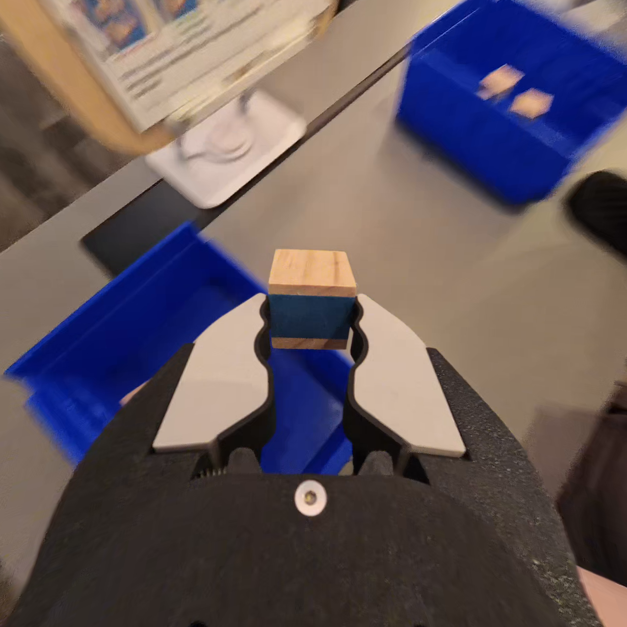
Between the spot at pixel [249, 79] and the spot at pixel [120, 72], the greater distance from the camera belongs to the spot at pixel [249, 79].
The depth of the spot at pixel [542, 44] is 415 mm.
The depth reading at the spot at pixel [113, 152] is 1327 mm.
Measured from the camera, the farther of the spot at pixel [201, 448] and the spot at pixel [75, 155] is the spot at pixel [75, 155].
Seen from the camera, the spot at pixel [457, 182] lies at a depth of 432 mm.
